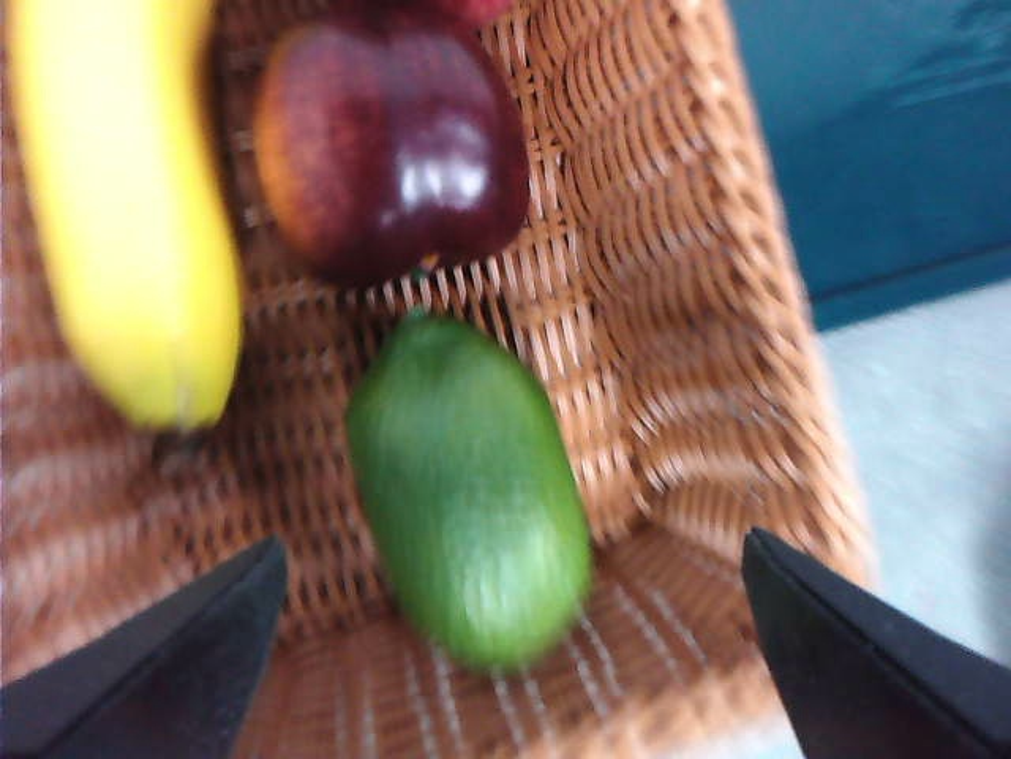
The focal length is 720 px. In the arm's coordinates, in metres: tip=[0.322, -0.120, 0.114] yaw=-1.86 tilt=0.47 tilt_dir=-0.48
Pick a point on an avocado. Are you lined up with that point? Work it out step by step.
Avocado: at (469, 489)
Where the gripper would land: (507, 532)
Error right in the picture ~ -0.008 m
Error up in the picture ~ 0.009 m
Picture right, in the arm's axes = (cos(yaw), sin(yaw)) = (cos(-1.86), sin(-1.86)) = (-0.285, -0.958)
Picture up, in the arm's axes = (-sin(yaw), cos(yaw)) = (0.958, -0.285)
Move = error right * picture right + error up * picture up = -0.008 * (-0.285, -0.958) + 0.009 * (0.958, -0.285) = (0.011, 0.005) m
Target = tip + move = (0.322, -0.120) + (0.011, 0.005) = (0.333, -0.115) m
Distance to move = sqrt(0.011**2 + 0.005**2) = 0.012 m
Lined up (within 0.02 m)? 0.012 < 0.02, so yes
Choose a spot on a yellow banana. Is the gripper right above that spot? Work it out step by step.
Yellow banana: at (119, 206)
Where the gripper would land: (507, 532)
Error right in the picture ~ -0.087 m
Error up in the picture ~ 0.073 m
Picture right, in the arm's axes = (cos(yaw), sin(yaw)) = (cos(-1.86), sin(-1.86)) = (-0.285, -0.958)
Picture up, in the arm's axes = (-sin(yaw), cos(yaw)) = (0.958, -0.285)
Move = error right * picture right + error up * picture up = -0.087 * (-0.285, -0.958) + 0.073 * (0.958, -0.285) = (0.095, 0.063) m
Target = tip + move = (0.322, -0.120) + (0.095, 0.063) = (0.417, -0.057) m
Distance to move = sqrt(0.095**2 + 0.063**2) = 0.114 m
Lined up (within 0.02 m)? 0.114 >= 0.02, so no
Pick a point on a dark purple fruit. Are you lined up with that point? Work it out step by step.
Dark purple fruit: at (395, 151)
Where the gripper would land: (507, 532)
Error right in the picture ~ -0.025 m
Error up in the picture ~ 0.082 m
Picture right, in the arm's axes = (cos(yaw), sin(yaw)) = (cos(-1.86), sin(-1.86)) = (-0.285, -0.958)
Picture up, in the arm's axes = (-sin(yaw), cos(yaw)) = (0.958, -0.285)
Move = error right * picture right + error up * picture up = -0.025 * (-0.285, -0.958) + 0.082 * (0.958, -0.285) = (0.086, 0.001) m
Target = tip + move = (0.322, -0.120) + (0.086, 0.001) = (0.408, -0.119) m
Distance to move = sqrt(0.086**2 + 0.001**2) = 0.086 m
Lined up (within 0.02 m)? 0.086 >= 0.02, so no
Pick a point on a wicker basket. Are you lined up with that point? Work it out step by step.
Wicker basket: at (664, 285)
Where the gripper would land: (507, 532)
Error right in the picture ~ 0.044 m
Error up in the picture ~ 0.061 m
Picture right, in the arm's axes = (cos(yaw), sin(yaw)) = (cos(-1.86), sin(-1.86)) = (-0.285, -0.958)
Picture up, in the arm's axes = (-sin(yaw), cos(yaw)) = (0.958, -0.285)
Move = error right * picture right + error up * picture up = 0.044 * (-0.285, -0.958) + 0.061 * (0.958, -0.285) = (0.046, -0.060) m
Target = tip + move = (0.322, -0.120) + (0.046, -0.060) = (0.368, -0.180) m
Distance to move = sqrt(0.046**2 + (-0.060)**2) = 0.076 m
Lined up (within 0.02 m)? 0.076 >= 0.02, so no
